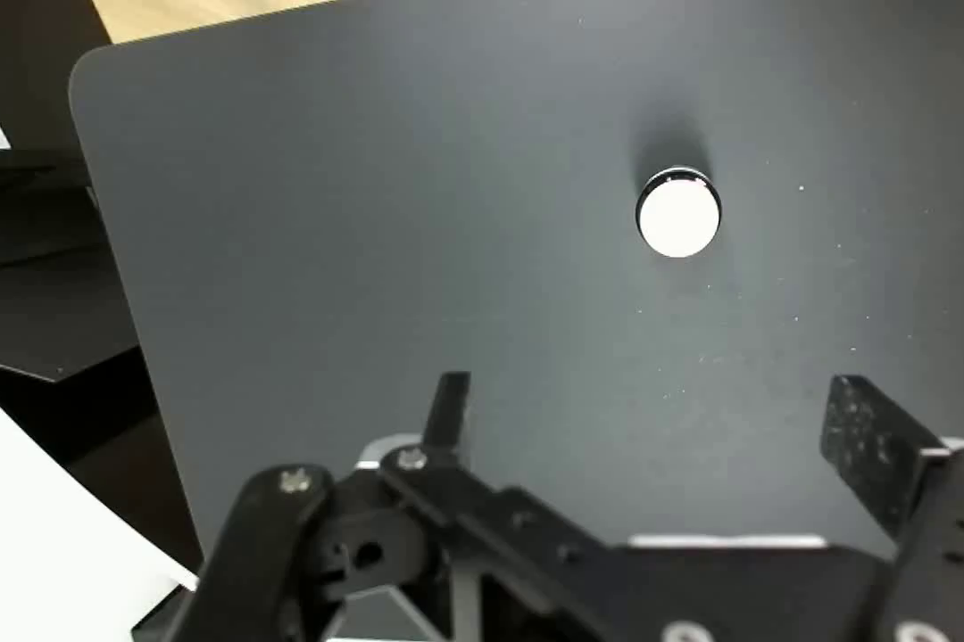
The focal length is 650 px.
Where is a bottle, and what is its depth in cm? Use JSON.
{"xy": [677, 218], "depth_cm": 46.8}
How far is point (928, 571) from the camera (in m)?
0.082
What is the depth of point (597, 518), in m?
0.684
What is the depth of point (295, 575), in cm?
8.9
